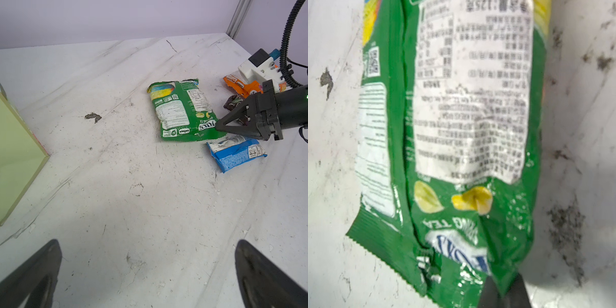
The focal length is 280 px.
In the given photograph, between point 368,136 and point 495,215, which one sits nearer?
point 495,215

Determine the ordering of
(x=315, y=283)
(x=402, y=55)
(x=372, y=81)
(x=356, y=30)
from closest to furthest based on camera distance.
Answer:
(x=402, y=55), (x=372, y=81), (x=356, y=30), (x=315, y=283)

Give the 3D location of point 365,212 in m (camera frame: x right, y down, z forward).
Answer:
(-0.047, 0.027, 0.153)

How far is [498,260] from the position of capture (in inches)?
3.45

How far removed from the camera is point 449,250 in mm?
103

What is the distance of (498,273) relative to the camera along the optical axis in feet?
0.28

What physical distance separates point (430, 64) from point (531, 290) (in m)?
0.09

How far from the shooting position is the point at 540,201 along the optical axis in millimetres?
109

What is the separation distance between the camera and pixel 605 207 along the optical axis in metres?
0.09

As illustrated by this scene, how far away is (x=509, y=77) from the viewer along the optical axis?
0.256 ft

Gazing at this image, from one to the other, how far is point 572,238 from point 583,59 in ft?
0.20

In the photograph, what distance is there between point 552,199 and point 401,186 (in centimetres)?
5.9

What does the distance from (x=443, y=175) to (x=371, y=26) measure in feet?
0.25

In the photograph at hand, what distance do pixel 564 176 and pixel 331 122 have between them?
23.2 centimetres

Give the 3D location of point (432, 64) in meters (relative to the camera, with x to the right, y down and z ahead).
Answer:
(-0.009, -0.028, 0.091)

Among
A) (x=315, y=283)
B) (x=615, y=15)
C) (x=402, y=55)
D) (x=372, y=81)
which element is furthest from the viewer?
(x=315, y=283)

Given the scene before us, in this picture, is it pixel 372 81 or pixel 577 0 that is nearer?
pixel 577 0

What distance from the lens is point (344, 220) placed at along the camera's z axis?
254mm

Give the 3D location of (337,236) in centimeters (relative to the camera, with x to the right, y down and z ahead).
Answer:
(-10.4, 6.5, 26.6)

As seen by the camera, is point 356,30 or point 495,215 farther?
point 356,30

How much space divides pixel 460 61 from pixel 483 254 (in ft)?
0.18

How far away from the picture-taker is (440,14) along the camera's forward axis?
8.7cm

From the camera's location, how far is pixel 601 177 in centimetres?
9.1
